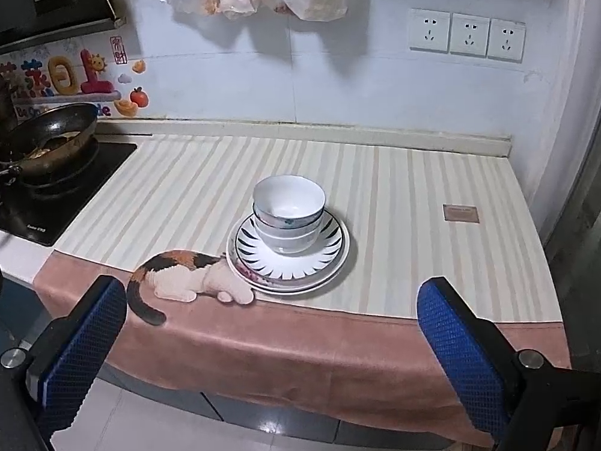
(1) narrower than 27 centimeters, the bowl at [284, 199]?
Solution: Yep.
(2) How far does the bowl at [284, 199] lie from the point of view of this shot?
Solution: Close to 62.6 centimeters.
